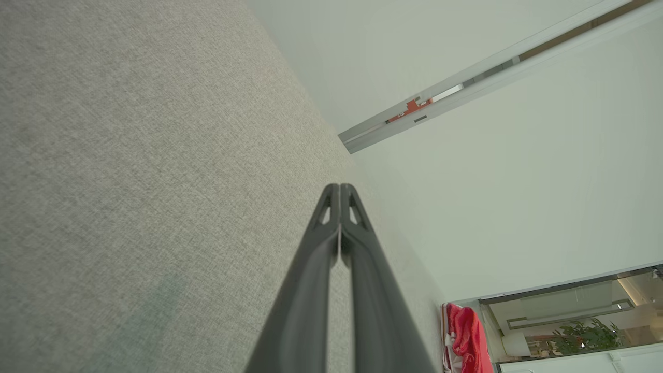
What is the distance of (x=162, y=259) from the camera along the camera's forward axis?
0.476 ft

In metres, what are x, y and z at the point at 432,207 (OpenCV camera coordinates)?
(0.352, 0.107, 0.872)

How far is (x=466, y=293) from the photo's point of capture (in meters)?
1.115

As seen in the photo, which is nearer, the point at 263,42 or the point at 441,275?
the point at 263,42

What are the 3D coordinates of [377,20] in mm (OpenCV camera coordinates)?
(112, -374, 595)

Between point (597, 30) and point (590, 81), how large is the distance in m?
0.115

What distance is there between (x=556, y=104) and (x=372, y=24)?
51.1 centimetres

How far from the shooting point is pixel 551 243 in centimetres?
86.6

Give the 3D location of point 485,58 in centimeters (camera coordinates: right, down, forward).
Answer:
(37.5, -28.8, 60.1)

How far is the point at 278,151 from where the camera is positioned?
10.63 inches

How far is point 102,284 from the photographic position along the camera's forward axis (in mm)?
120

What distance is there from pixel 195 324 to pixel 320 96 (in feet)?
2.174

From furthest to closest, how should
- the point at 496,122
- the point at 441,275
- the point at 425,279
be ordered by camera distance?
the point at 441,275 > the point at 496,122 > the point at 425,279

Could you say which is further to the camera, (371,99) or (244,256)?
(371,99)

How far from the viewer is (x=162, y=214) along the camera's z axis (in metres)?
0.153

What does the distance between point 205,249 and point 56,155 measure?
9.4cm

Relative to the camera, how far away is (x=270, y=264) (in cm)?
20.7

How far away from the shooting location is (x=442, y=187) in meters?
0.818

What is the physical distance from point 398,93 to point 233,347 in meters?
0.671

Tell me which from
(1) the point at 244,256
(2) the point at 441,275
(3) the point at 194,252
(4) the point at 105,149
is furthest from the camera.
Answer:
(2) the point at 441,275

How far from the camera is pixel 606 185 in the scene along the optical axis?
0.704 meters

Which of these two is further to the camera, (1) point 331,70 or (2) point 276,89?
(1) point 331,70

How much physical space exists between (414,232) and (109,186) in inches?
37.39
